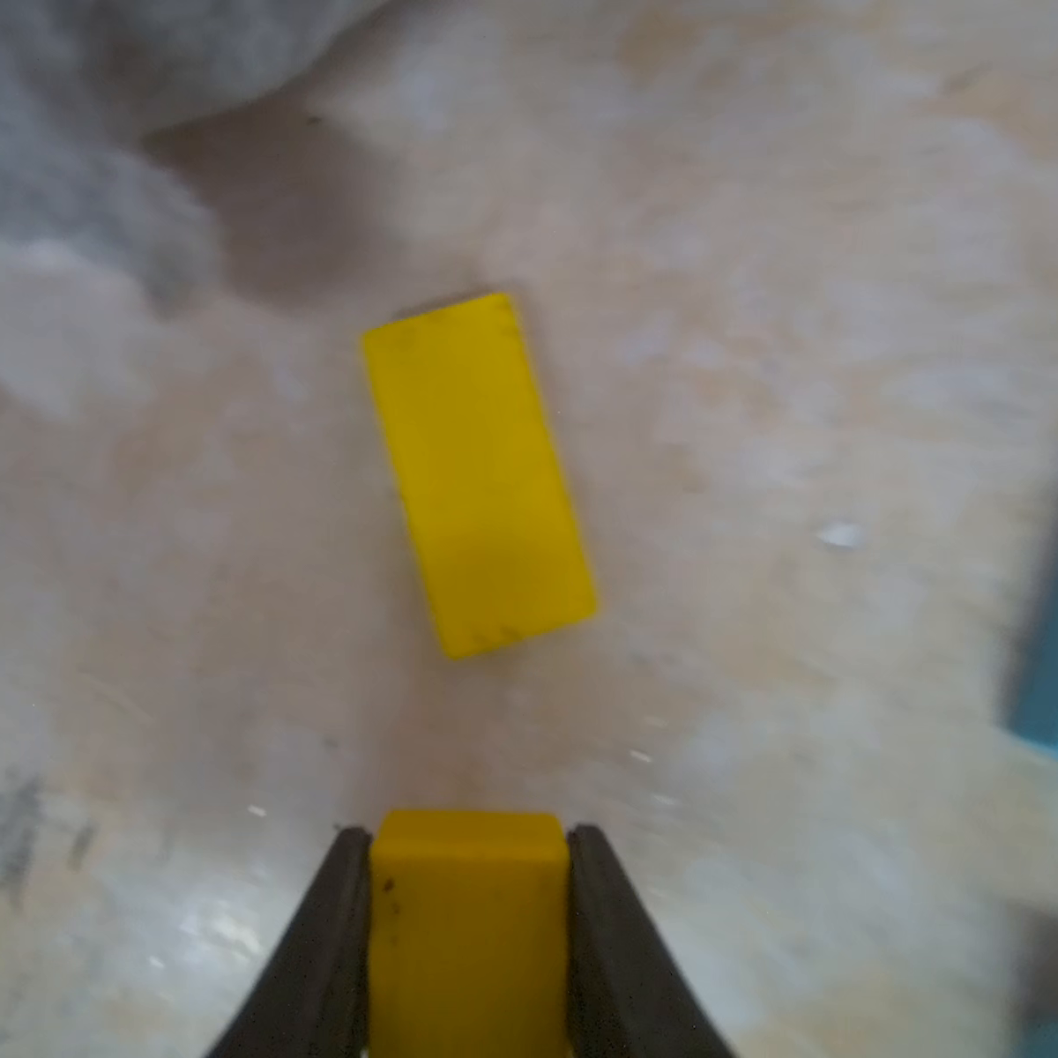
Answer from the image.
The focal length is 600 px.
How wide does the yellow block near (483, 490) measure? Tell me briefly.

It's about 3.0 centimeters across.

How big is the yellow block near (483, 490) along its longest side? Tell me briefly.

About 6.0 centimeters.

